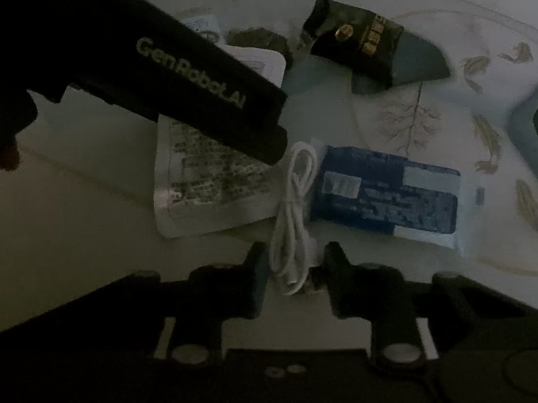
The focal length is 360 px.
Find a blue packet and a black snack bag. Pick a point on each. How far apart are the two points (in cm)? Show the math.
Blue packet: pixel (387, 197), depth: about 17.6 cm
Black snack bag: pixel (358, 38), depth: about 22.1 cm
Offset across the image: about 9.9 cm
Depth offset = 22.1 - 17.6 = 4.5 cm
Total distance = sqrt(offset across the image^2 + depth offset^2) = sqrt(9.9^2 + 4.5^2) = 10.9 cm
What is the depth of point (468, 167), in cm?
20.5
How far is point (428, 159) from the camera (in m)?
0.207
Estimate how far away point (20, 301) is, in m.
0.152
